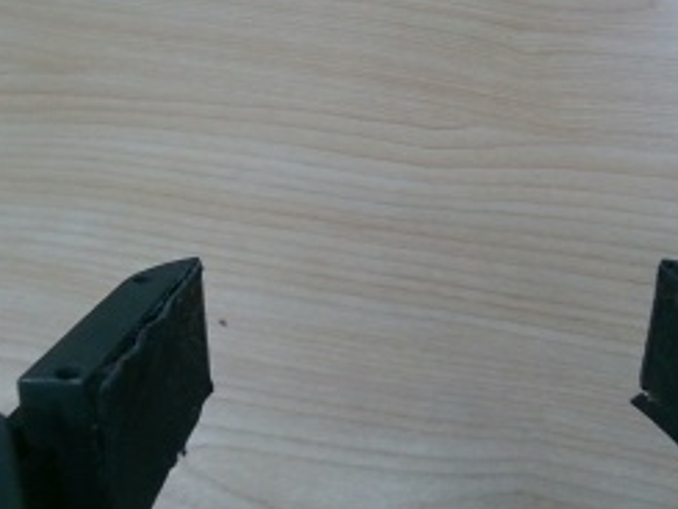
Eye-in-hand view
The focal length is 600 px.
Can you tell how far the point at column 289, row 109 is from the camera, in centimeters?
About 22.1 cm.

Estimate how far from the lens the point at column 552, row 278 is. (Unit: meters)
About 0.166 m.

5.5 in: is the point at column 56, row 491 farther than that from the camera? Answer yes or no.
No.

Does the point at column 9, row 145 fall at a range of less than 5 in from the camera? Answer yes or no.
No.

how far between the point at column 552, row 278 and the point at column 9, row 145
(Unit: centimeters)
About 19.2 cm.

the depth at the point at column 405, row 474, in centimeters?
About 13.8 cm.

